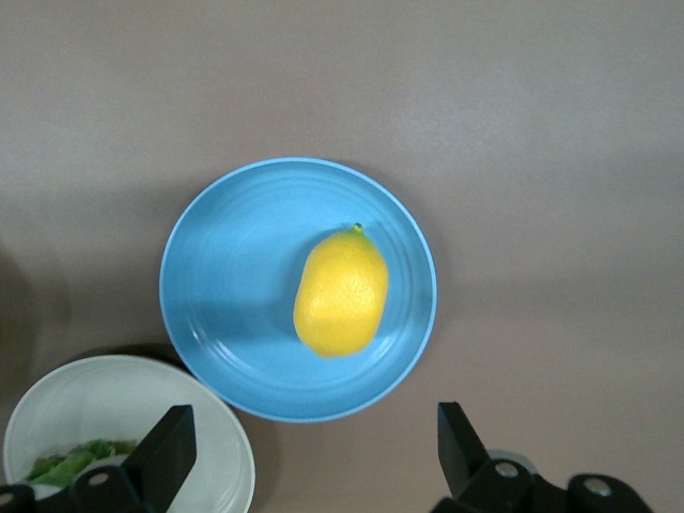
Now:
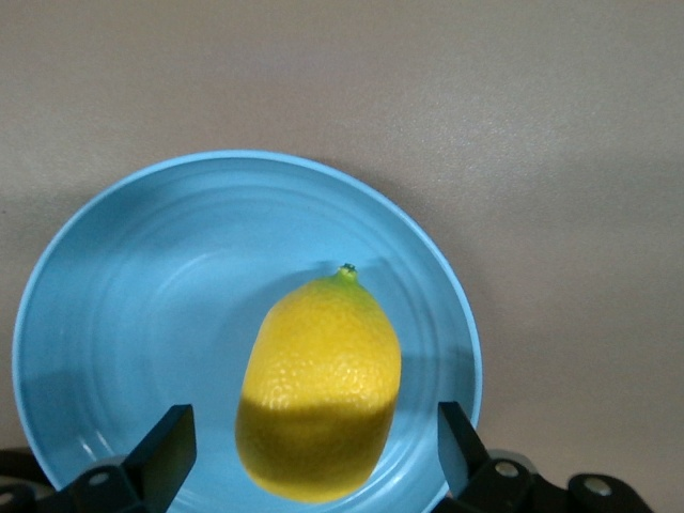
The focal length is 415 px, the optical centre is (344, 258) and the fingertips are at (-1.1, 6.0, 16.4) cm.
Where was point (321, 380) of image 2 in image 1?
[344, 283]
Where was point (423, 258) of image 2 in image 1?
[403, 221]
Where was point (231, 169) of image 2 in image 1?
[285, 168]
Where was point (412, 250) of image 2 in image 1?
[396, 216]
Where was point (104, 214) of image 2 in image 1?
[211, 196]
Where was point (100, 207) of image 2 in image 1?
[210, 192]
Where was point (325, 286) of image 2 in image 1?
[345, 235]
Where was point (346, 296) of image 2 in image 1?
[357, 240]
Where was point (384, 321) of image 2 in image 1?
[378, 254]
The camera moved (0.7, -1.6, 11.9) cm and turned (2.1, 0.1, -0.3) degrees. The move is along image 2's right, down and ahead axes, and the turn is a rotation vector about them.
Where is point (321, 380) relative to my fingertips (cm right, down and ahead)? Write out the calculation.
Match in image 1: (344, 283)
Lens distortion: small
Without the rotation = (344, 283) rotated by (-2.1, -0.1, 0.3) degrees = (343, 298)
Shift in y = 298 - 380 = -82 px
Pixels from centre = 298 - 258 = 40 px
Depth = (focal length · move down - pixels from centre · move ahead) / shift = (415 · (-1.6) - 40 · 11.9) / (-82) = (-664 - 476) / (-82) = -1140 / (-82) = 13.9 cm
Right of the camera = (x - centre x) · depth / focal length = (321 - 344) · 13.9 / 415 = -0.8 cm
Down from the camera = (y - centre y) · depth / focal length = (380 - 258) · 13.9 / 415 = 4.1 cm
From the fingertips = (right, down, depth) - fingertips = (-0.8, 4.1, 13.9) - (-1.1, 6.0, 16.4) = (0.3, -1.9, -2.5) cm
Would closing now pinch that exact spot? no
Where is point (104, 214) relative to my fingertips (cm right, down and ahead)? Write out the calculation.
Match in image 1: (211, 196)
Lens distortion: small
Without the rotation = (211, 196) rotated by (-2.1, -0.1, 0.3) degrees = (211, 211)
Shift in x = 211 - 104 = 107 px
Pixels from centre = 211 - 344 = -133 px
Depth = (focal length · move right - pixels from centre · move ahead) / shift = (415 · 0.7 - (-133) · 11.9) / 107 = (290.5 - (-1582.7)) / 107 = 1873.2 / 107 = 17.5 cm
Right of the camera = (x - centre x) · depth / focal length = (104 - 344) · 17.5 / 415 = -10.1 cm
Down from the camera = (y - centre y) · depth / focal length = (214 - 258) · 17.5 / 415 = -1.9 cm
From the fingertips = (right, down, depth) - fingertips = (-10.1, -1.9, 17.5) - (-1.1, 6.0, 16.4) = (-9.0, -7.9, 1.1) cm
Would closing now pinch that exact spot? no
